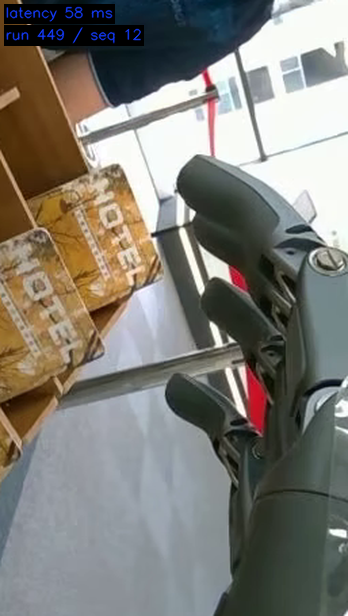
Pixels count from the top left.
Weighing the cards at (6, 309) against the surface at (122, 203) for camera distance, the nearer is the cards at (6, 309).
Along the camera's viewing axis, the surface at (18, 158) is 20 cm out.
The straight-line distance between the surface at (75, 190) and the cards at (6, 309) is 5 cm.
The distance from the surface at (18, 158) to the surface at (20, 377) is 8 cm.
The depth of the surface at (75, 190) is 20 cm.
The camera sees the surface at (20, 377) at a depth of 19 cm.
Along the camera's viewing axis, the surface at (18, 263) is 17 cm out.
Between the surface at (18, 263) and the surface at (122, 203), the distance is 5 cm.
